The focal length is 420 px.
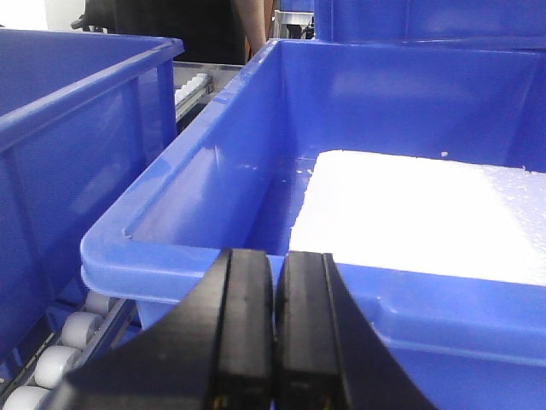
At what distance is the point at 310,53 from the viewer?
0.57 m

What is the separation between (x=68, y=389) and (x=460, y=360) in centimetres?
11.8

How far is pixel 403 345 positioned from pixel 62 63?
0.58 meters

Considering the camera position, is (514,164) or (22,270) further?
(514,164)

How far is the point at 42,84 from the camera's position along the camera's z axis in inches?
22.90

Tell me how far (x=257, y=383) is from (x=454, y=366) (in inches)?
3.57

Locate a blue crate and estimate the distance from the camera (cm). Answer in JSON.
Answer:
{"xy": [257, 206], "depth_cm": 47.3}

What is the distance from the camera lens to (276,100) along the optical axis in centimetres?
54.8

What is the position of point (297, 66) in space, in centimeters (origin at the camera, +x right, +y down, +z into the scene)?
(4.7, -16.3, 57.5)

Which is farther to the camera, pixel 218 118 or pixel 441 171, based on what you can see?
pixel 441 171

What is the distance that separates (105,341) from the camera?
343mm

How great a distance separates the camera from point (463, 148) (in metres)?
0.58

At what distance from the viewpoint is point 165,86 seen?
0.54 m

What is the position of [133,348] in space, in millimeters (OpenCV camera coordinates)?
(-22, 27, 71)

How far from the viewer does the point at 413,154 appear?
599 millimetres

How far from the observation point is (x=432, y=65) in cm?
54.5

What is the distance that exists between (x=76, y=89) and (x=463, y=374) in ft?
1.07
